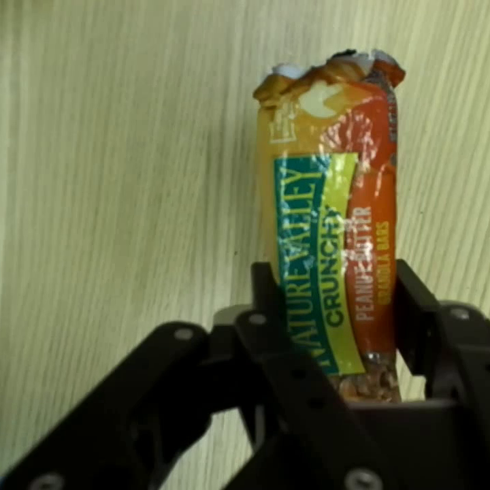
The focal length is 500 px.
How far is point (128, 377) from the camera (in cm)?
10.3
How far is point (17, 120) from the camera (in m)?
0.21
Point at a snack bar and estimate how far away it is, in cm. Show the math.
Pixel: (334, 225)
Edges: (261, 224), (395, 226)
Apparent size = √((395 − 261)² + (226 − 224)²) = 134 px
True size ≈ 4.0 cm
Depth = focal length × true size ÷ apparent size = 500 × 4.0 ÷ 134 = 14.9 cm
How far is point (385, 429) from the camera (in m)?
0.09
